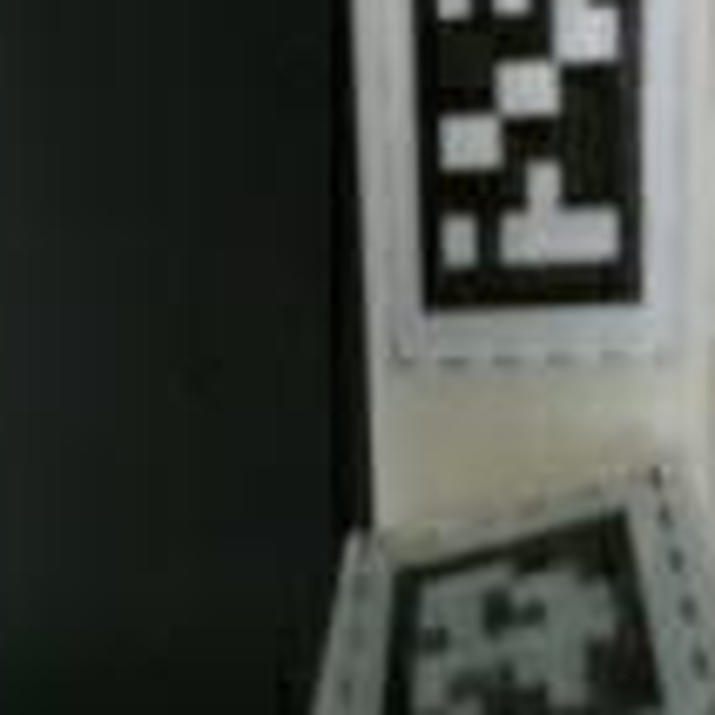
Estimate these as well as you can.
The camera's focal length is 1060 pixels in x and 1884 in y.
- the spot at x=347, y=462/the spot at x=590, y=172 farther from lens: the spot at x=347, y=462
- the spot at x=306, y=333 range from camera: 20.5 cm
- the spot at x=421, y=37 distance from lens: 9.4 cm
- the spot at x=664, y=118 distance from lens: 9.3 cm
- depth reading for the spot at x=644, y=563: 8.4 cm
